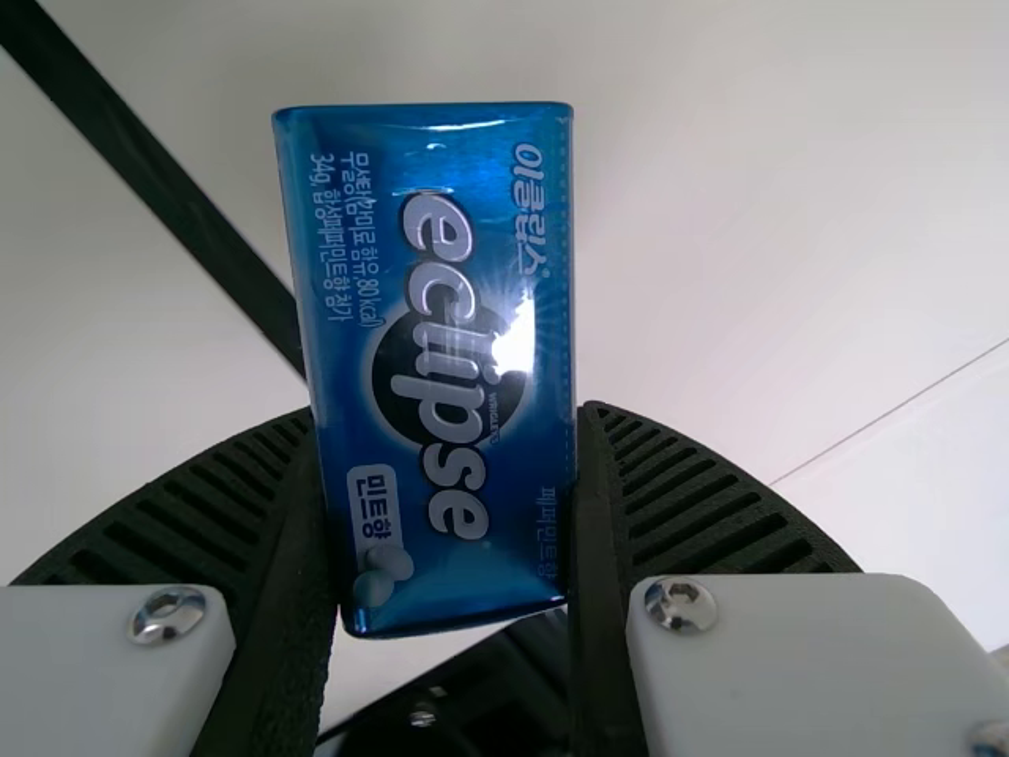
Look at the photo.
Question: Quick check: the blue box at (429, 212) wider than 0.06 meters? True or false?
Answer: False.

